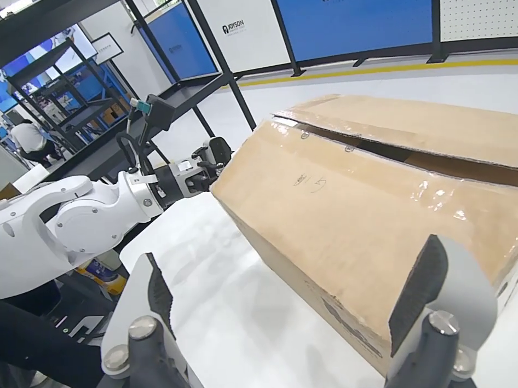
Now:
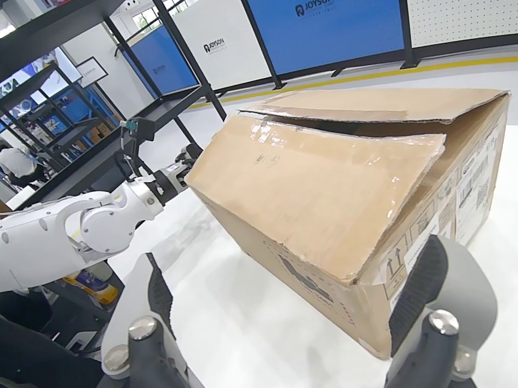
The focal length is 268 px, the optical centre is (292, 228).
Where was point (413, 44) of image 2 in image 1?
[442, 38]
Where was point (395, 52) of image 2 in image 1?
[422, 45]
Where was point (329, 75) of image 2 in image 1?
[351, 64]
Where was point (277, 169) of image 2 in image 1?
[324, 196]
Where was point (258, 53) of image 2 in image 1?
[278, 37]
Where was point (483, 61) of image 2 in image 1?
[515, 61]
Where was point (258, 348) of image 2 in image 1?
[281, 377]
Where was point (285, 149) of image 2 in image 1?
[331, 171]
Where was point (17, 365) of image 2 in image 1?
[25, 351]
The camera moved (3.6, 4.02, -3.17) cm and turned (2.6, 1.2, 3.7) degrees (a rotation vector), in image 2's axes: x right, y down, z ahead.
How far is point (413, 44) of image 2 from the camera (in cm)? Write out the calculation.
Same point in image 1: (442, 38)
Lens distortion: too large to triangulate
Estimated depth ≈ 202.5 cm
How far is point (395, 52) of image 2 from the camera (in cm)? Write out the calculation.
Same point in image 1: (422, 45)
Lens distortion: too large to triangulate
Estimated depth ≈ 214.6 cm
